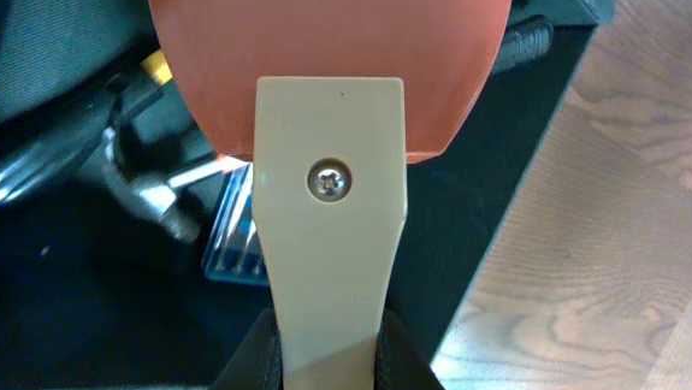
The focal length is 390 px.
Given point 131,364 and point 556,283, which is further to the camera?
point 556,283

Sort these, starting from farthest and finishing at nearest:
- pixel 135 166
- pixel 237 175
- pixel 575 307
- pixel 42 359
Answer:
pixel 575 307
pixel 237 175
pixel 135 166
pixel 42 359

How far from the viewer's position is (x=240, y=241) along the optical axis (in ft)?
0.634

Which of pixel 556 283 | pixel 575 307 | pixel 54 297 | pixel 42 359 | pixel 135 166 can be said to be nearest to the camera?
pixel 42 359

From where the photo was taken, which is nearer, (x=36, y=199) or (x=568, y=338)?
(x=36, y=199)

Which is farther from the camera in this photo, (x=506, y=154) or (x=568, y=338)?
(x=568, y=338)

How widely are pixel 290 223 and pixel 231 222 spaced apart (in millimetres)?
132

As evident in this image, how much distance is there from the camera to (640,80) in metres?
0.348

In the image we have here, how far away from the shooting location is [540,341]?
0.423 meters

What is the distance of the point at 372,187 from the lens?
2.57 inches

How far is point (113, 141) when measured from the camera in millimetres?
143

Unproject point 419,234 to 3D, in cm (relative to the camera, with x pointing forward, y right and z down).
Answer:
(21.2, 3.9, 2.1)

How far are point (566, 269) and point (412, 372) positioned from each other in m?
0.397

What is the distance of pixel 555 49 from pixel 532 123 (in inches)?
1.29

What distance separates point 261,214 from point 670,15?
0.428 meters

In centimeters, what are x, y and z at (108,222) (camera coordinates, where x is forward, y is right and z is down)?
(16.4, -10.2, 1.2)

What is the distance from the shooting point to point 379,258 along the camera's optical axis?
7.0 centimetres

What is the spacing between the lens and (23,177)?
0.430ft

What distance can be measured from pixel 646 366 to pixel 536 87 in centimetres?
70.7

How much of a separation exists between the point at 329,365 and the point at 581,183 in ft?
1.171

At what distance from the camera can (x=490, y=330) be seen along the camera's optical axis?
14.31 inches

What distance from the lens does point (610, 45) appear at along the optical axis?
309mm

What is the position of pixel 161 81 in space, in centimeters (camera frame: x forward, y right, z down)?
(14.9, -7.2, -4.4)
